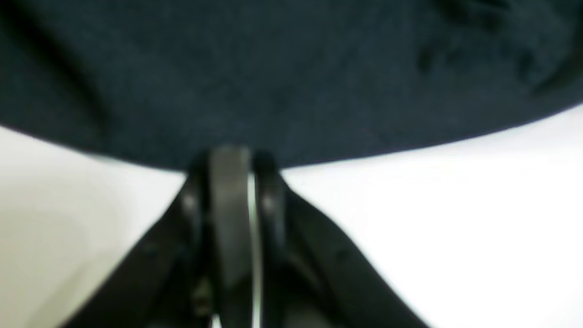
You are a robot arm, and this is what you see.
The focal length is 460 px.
Looking at this photo, would you say the point at (290,102) is nearer to the camera than the point at (555,28)? Reply YES or NO.
Answer: YES
Q: distance between the point at (555,28) and the point at (176,224), in mm? A rough figure will do. Leave out the unit.
Answer: 175
From this vantage point, how far off is the point at (176,224), in mm? A rough figure will do. Leave out the unit.
Answer: 86
Guess how far the point at (248,247) is from the lens. Use mm. A rough figure will do. Leave out the unit.
Answer: 90
